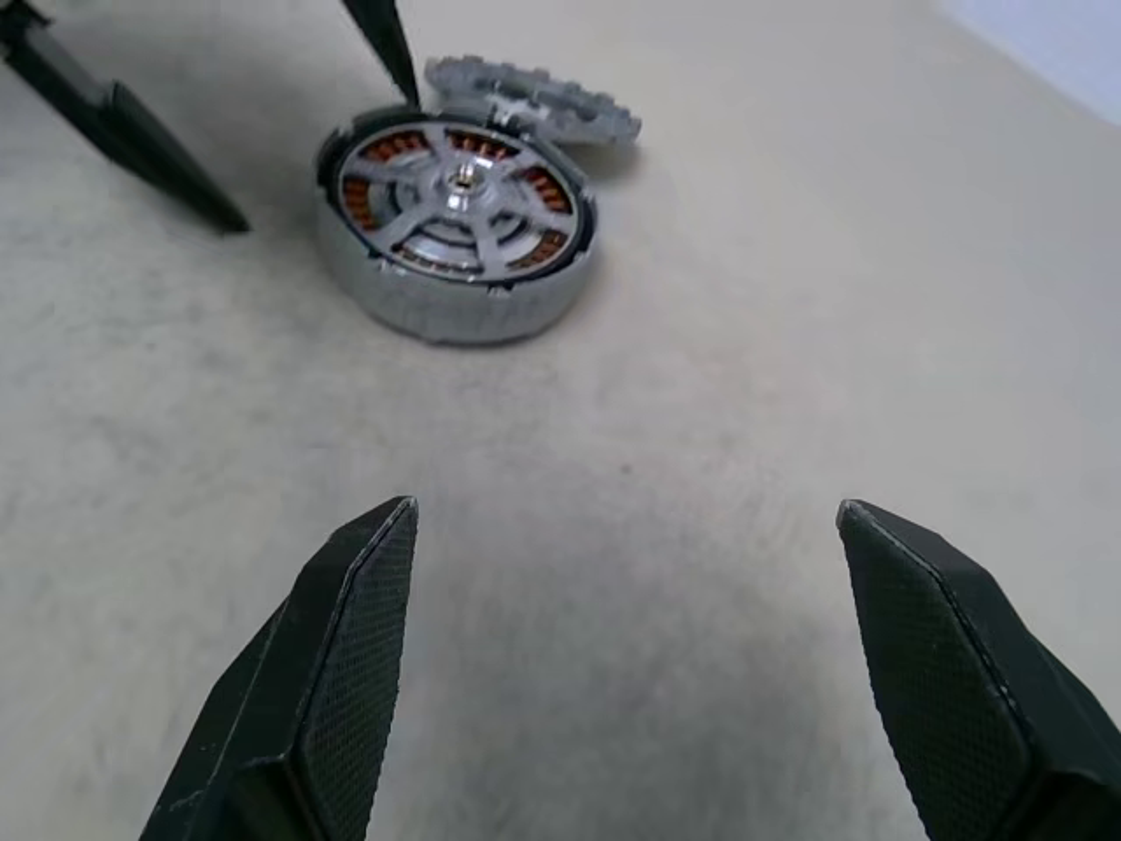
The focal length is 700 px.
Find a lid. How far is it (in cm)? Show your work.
Position in the image: (533, 86)
Edge pixels: (426, 66), (638, 136)
Apparent size = sqrt((638 - 426)^2 + (136 - 66)^2) = 223 px
Real size: about 8.8 cm
Distance = focal length * real size / apparent size = 700 * 8.8 / 223 = 27.6 cm
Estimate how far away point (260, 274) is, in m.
0.210
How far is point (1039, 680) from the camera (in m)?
0.066
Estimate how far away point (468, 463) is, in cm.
18.6
